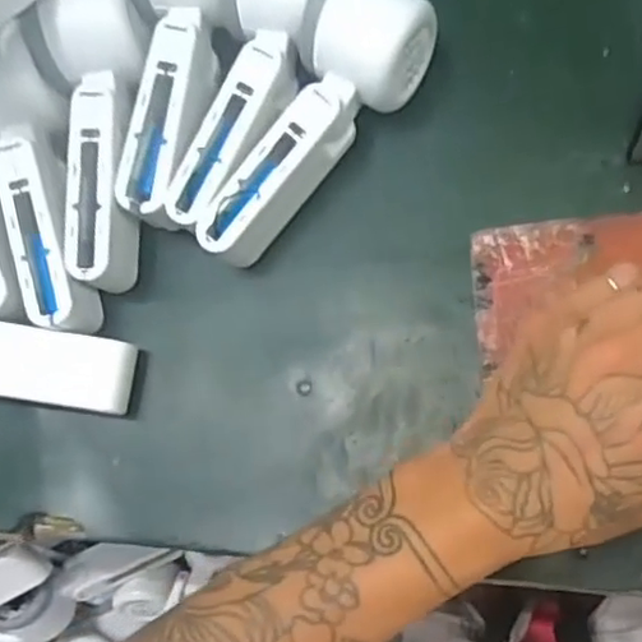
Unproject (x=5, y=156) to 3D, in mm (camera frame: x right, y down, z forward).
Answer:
(-160, -81, 434)

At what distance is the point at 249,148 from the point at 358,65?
0.228ft

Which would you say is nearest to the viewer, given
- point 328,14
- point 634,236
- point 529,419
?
point 529,419

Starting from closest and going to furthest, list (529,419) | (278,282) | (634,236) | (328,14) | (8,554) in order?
(529,419), (634,236), (328,14), (278,282), (8,554)

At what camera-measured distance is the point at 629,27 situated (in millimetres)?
418

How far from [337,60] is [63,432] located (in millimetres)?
253

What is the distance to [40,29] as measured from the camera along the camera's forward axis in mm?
436

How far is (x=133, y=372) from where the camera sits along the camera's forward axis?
43.4 centimetres

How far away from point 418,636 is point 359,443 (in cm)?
21.2

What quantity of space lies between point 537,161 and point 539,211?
29 mm

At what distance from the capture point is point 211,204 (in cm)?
41.1

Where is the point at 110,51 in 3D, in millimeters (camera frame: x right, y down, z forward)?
(-107, -138, 441)

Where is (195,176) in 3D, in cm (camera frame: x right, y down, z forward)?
(-6.2, -7.2, 41.7)

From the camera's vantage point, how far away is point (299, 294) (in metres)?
0.434

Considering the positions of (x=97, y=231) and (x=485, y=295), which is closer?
(x=485, y=295)

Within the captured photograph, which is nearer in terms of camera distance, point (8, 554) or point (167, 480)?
point (167, 480)

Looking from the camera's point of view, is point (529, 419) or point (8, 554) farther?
point (8, 554)

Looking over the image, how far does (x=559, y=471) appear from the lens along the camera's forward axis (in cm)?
26.7

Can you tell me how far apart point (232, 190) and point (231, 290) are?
0.194 ft

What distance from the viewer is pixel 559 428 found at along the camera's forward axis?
0.266 metres

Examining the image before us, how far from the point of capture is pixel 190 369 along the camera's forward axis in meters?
0.437

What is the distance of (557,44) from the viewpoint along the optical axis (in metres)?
0.430

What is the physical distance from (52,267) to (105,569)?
406 millimetres
